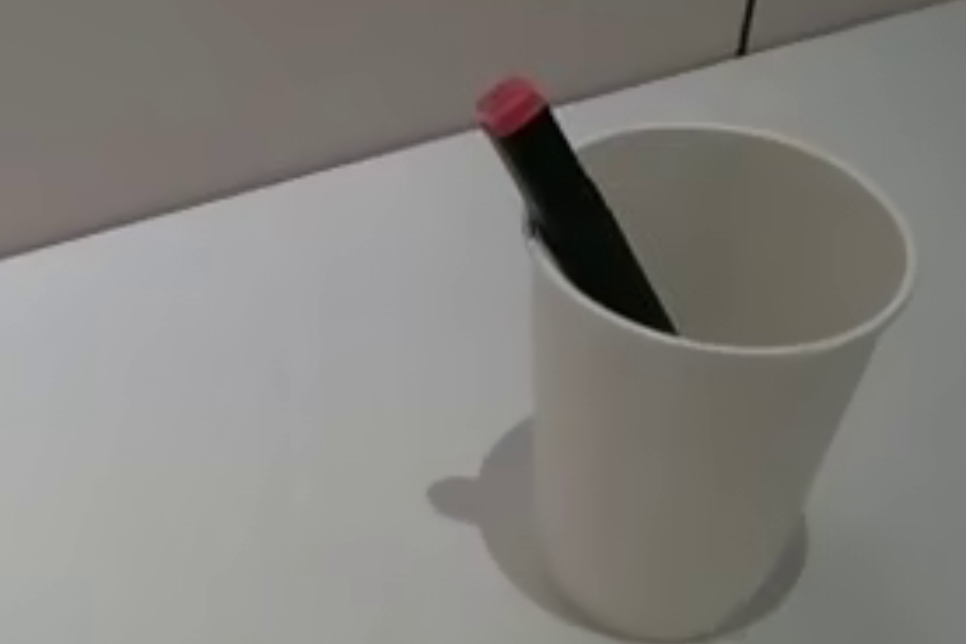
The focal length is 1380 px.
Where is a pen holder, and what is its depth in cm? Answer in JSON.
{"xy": [680, 446], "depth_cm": 30.3}
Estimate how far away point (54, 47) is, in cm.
45.5
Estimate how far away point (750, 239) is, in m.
0.350
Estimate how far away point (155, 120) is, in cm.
49.0
